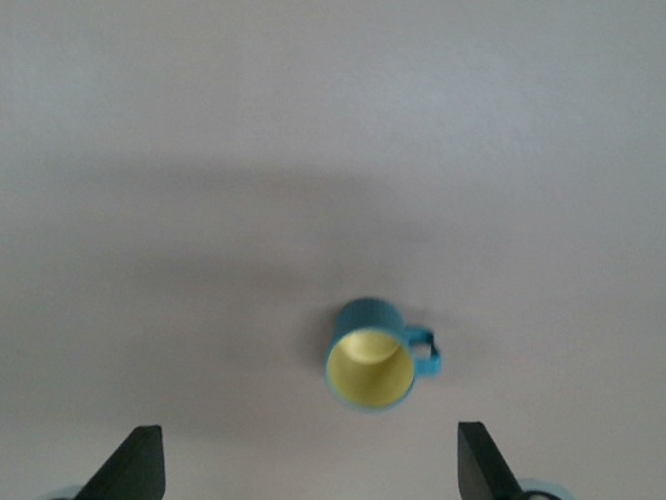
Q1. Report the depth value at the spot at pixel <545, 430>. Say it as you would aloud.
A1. Five hundred forty-eight millimetres.

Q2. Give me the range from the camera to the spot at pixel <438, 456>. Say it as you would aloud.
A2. Five hundred sixty-six millimetres.

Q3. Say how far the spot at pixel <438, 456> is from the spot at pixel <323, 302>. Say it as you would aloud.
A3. Two hundred twenty-four millimetres.

